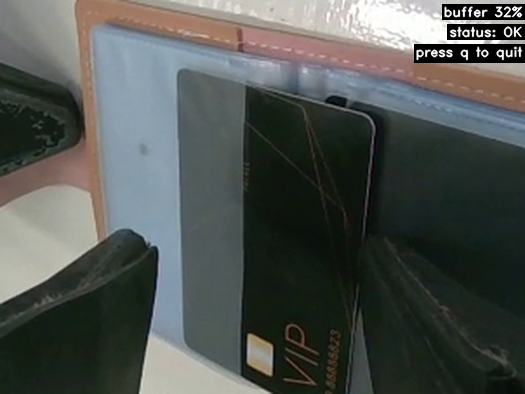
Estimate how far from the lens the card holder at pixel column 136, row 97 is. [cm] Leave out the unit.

18.2

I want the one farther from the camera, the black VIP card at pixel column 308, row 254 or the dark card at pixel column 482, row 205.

black VIP card

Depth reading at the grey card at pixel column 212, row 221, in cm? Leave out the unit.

18.0

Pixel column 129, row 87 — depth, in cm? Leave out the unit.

18.2

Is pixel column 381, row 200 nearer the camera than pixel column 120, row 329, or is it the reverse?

pixel column 120, row 329

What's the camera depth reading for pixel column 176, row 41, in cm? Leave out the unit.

17.3

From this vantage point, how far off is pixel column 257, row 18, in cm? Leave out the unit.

15.9

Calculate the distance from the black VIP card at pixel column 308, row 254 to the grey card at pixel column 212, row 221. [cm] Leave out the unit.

3.0

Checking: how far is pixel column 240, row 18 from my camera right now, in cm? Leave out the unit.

16.2

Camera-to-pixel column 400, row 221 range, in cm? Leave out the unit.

14.6

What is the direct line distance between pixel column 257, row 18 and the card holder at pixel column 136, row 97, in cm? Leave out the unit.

4.3

